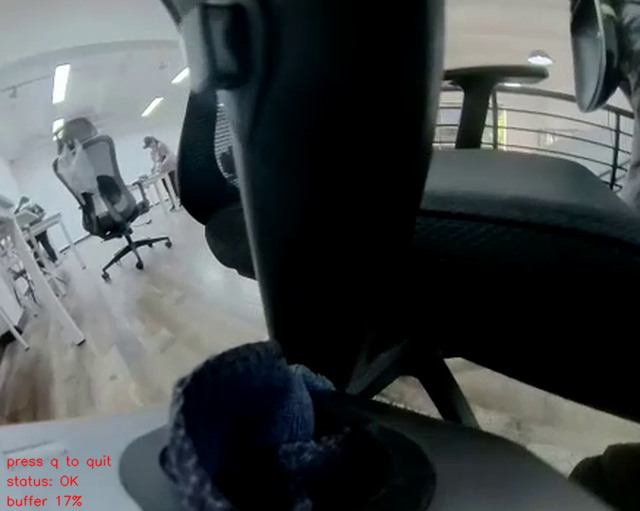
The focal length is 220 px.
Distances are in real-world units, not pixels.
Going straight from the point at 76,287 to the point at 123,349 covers 59 inches.
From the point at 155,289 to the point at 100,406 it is 30 inches.
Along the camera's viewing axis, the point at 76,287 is 49 inches out.
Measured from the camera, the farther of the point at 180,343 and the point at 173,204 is the point at 173,204.
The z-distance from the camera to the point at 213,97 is 7 inches.
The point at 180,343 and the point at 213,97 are 30 inches apart.
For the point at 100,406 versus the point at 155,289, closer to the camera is the point at 100,406.
